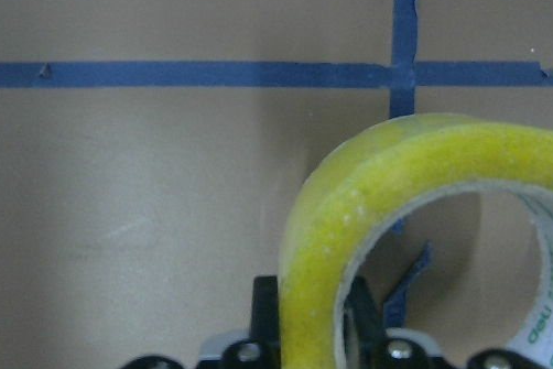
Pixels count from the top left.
How big is the sideways gap from the hand to the tape at pixel (414, 160), and which way? No need to be exact. Say it as you would aloud.
right: three centimetres
wrist view, how much up or down to line the jaws with the tape at pixel (414, 160)? No need to be exact. Say it as you would aloud.
up: five centimetres
